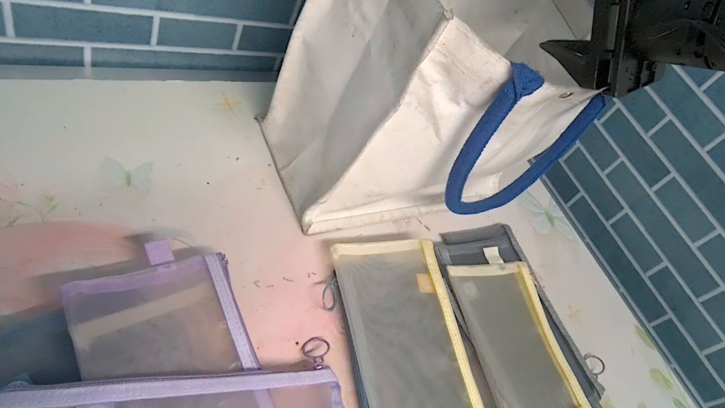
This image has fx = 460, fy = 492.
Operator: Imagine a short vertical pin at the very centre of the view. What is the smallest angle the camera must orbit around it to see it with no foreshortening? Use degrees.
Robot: 44
